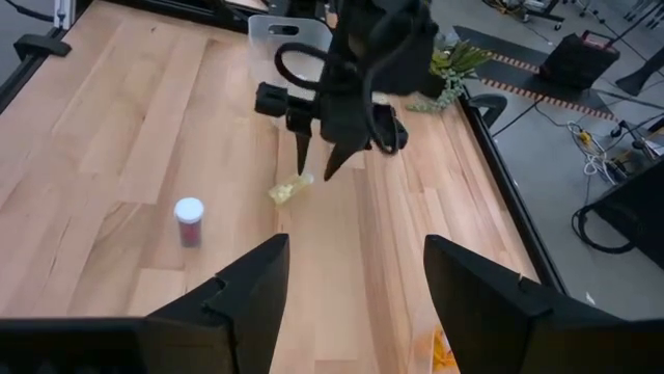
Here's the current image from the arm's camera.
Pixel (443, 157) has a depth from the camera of 59.4 centimeters.
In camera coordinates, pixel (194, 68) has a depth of 54.8 centimeters.
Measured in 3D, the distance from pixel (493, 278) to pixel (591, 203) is 261.1 centimeters.
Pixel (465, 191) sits 55.5 centimeters from the camera.
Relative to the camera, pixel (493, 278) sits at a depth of 7.3 centimeters.
